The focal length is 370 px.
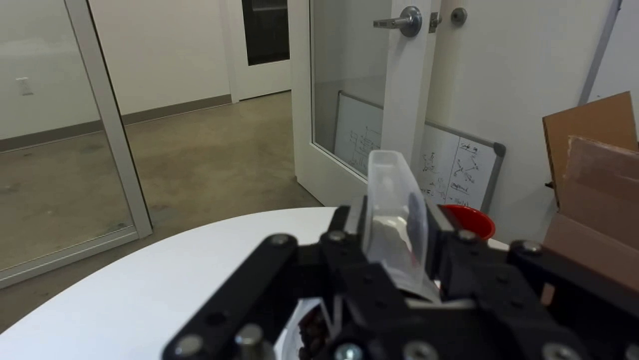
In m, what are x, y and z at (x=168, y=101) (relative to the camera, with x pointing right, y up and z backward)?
(-1.165, 0.610, -2.842)

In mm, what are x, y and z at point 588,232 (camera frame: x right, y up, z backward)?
(256, -49, -348)

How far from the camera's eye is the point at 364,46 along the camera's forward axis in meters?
1.285

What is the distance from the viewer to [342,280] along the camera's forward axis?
96 millimetres

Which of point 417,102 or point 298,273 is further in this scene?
point 417,102

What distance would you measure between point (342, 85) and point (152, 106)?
6.280 ft

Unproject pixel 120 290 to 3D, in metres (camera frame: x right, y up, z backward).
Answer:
(-0.285, -0.159, -0.528)

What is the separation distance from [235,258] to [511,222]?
92.5cm

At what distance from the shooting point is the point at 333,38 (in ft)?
4.620

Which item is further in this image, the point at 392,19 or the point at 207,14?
the point at 207,14

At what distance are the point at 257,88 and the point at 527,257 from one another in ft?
10.845

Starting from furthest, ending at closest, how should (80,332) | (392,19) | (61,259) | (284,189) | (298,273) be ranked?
1. (284,189)
2. (61,259)
3. (392,19)
4. (80,332)
5. (298,273)

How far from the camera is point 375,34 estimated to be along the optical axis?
4.002ft

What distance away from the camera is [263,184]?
6.430ft

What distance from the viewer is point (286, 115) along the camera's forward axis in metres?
2.915

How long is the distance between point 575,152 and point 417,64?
2.672 feet

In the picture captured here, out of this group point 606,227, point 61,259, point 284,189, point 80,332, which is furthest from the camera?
point 284,189

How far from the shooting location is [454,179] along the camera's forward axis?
1.259 metres

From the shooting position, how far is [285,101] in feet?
10.505

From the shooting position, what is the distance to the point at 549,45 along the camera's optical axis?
910mm

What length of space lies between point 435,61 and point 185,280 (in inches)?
39.50

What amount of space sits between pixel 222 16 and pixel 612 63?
265.8cm
